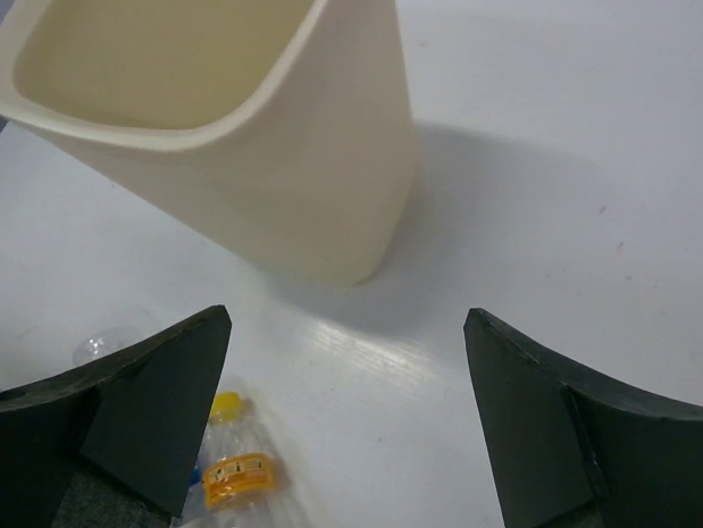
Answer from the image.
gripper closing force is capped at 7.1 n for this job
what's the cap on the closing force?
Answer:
7.1 n
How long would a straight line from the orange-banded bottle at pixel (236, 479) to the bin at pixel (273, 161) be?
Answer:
approximately 0.259 m
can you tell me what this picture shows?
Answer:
a gripper's two dark jaws are over a white surface with a cream plastic bin and some clear plastic bottles on it.
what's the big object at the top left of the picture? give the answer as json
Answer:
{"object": "cream plastic bin"}
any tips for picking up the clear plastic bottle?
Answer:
grip it gently around the body so the thin plastic doesn't get crushed.
